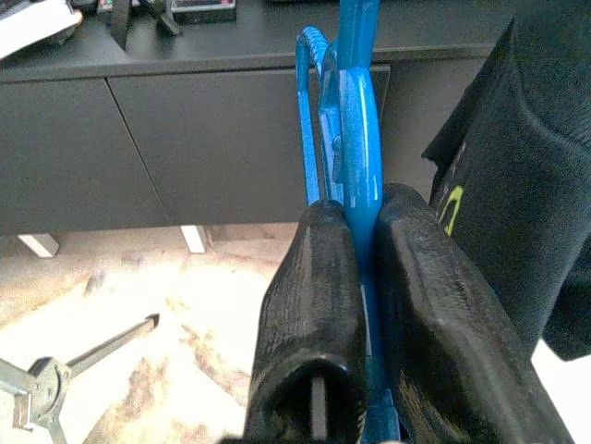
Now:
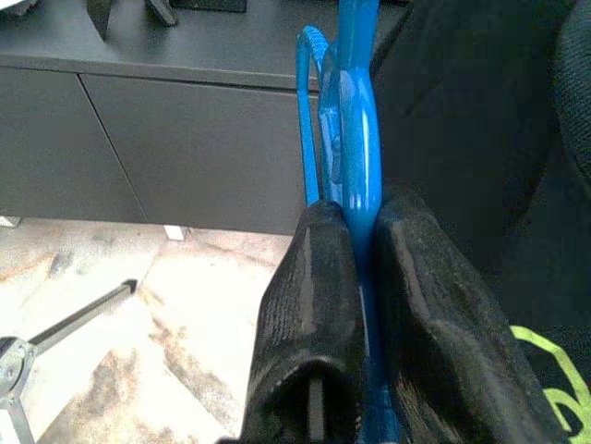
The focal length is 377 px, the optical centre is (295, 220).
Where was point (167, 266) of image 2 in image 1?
[191, 277]
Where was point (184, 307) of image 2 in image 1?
[209, 312]
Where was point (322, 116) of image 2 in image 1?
on the gripper
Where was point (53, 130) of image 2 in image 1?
[86, 137]
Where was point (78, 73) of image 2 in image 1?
[106, 77]
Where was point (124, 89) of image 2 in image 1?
[143, 87]
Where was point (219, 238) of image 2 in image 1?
[237, 248]
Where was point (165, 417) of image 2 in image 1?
[198, 414]
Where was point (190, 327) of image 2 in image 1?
[216, 330]
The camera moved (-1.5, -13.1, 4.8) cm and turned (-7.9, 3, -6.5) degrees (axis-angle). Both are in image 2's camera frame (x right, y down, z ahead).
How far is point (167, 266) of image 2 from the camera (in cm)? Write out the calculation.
Match in image 1: (191, 277)
Lens distortion: small
Corrected for the turn = (191, 277) rotated by (7.9, -3, 6.5) degrees = (168, 212)
Disparity in y = 212 − 266 = -54 px
Pixels from centre = 212 − 220 = -8 px
Depth = (focal length × move down − pixels from centre × move ahead) / disparity = (377 × (-13.1) − (-8) × 4.8) / (-54) = (-4938.7 − (-38.4)) / (-54) = -4900.3 / (-54) = 90.7 cm
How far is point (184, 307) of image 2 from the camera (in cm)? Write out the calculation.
Match in image 1: (209, 312)
Lens distortion: small
Corrected for the turn = (209, 312) rotated by (7.9, -3, 6.5) degrees = (183, 248)
Disparity in y = 248 − 307 = -59 px
Pixels from centre = 248 − 220 = 28 px
Depth = (focal length × move down − pixels from centre × move ahead) / disparity = (377 × (-13.1) − 28 × 4.8) / (-59) = (-4938.7 − 134.4) / (-59) = -5073.1 / (-59) = 86.0 cm
